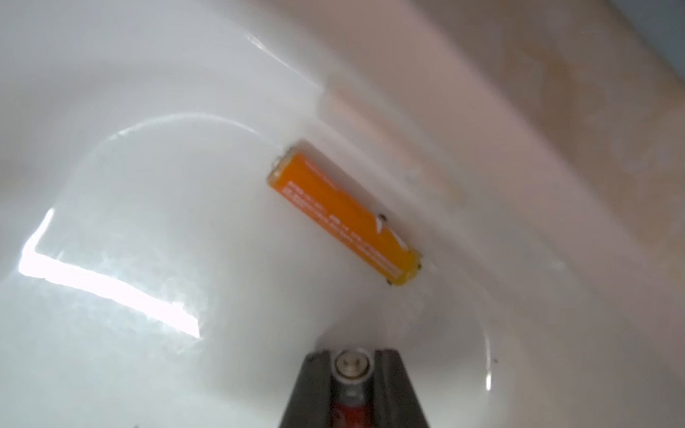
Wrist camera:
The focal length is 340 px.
How much further from the camera does the point at (176, 392) appear to be than the point at (66, 168)? A rough figure will do. Say it as you would aloud.
two centimetres
Can you tell how far the point at (186, 349) is from the camera? A rough figure will do. Say it as you would aloud.
ten centimetres
Is the camera closer to the point at (451, 292) than to the point at (93, 52)?
no
So how far is the point at (176, 392) from the point at (93, 52)? A rough figure will do. Say it as you would aloud.
eight centimetres
Depth reading at the point at (197, 299)? A rough figure will do. Say it as you would aloud.
nine centimetres
What's the range from the camera to the point at (446, 30)? A rough figure will do. Say it as you would aloud.
eight centimetres
Taking depth into account, what's the distance between the point at (446, 30) and the point at (451, 292)? A rough figure will do. Say it as you would aloud.
seven centimetres
